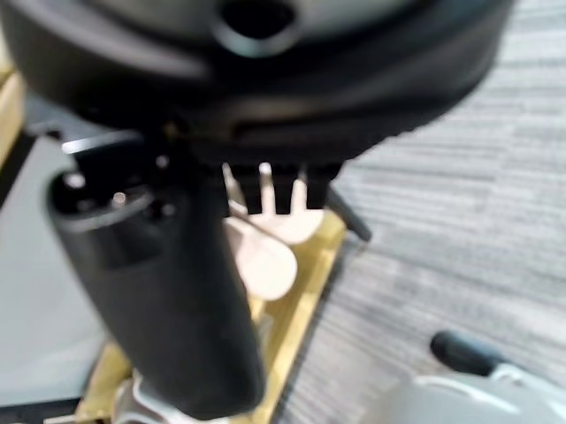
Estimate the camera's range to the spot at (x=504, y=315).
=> 18.5 inches
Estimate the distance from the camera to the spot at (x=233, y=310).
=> 3.5 inches
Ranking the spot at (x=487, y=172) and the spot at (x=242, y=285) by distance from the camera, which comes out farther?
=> the spot at (x=487, y=172)
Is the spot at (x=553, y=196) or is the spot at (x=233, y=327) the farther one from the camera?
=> the spot at (x=553, y=196)
